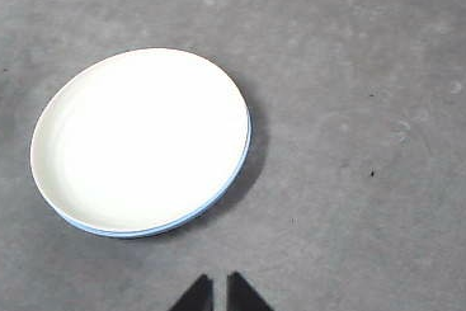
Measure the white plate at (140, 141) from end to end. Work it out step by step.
Actual size: about 20.0 cm
Endpoints: (45, 197), (236, 87)
Size in the image = sqrt((236 - 45)^2 + (197 - 87)^2) = 220 px
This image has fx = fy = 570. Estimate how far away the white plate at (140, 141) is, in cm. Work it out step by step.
Depth = focal length * actual size / size in the image = 570 * 20.0 / 220 = 51.8 cm
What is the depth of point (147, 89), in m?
0.576
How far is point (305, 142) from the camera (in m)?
0.513
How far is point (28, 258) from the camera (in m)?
0.507
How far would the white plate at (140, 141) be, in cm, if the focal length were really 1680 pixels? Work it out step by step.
Depth = focal length * actual size / size in the image = 1680 * 20.0 / 220 = 152.7 cm
